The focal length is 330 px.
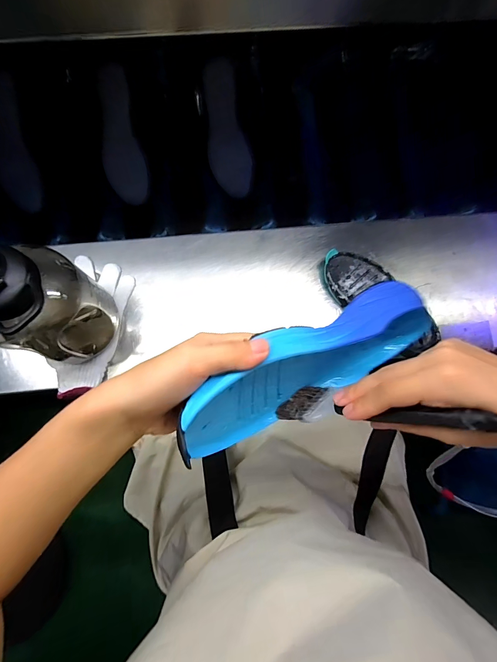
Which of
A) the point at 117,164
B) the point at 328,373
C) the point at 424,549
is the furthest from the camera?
the point at 117,164

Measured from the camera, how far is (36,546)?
237 mm

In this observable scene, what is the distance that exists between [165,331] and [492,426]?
44.3cm

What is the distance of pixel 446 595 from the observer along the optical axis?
0.760ft

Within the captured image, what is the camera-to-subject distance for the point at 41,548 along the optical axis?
0.24 m

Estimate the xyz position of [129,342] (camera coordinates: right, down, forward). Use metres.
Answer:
(-0.189, 0.018, 0.524)

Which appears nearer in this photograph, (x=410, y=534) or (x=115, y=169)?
(x=410, y=534)

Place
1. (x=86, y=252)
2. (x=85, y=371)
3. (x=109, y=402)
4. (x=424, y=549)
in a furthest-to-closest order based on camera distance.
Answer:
(x=86, y=252) → (x=85, y=371) → (x=424, y=549) → (x=109, y=402)

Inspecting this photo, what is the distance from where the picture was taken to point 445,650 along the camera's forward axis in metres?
0.18

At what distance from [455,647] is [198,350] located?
0.22 m

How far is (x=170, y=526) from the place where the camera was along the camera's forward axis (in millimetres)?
445

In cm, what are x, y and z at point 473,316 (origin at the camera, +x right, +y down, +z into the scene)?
(37.6, -2.4, 54.9)

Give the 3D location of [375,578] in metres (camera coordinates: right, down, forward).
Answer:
(0.085, 0.166, 0.220)

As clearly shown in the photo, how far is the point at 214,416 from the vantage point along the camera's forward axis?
23.9cm

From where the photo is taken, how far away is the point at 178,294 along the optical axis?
0.55 metres

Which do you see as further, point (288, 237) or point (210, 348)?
point (288, 237)

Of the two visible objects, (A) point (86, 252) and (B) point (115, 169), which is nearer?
(A) point (86, 252)

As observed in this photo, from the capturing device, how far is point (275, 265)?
554 millimetres

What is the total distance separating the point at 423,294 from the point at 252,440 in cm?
37.3

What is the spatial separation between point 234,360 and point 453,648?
7.94 inches

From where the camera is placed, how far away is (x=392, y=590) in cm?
21.0

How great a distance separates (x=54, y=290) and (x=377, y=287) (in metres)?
0.35

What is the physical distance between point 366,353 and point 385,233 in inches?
13.00
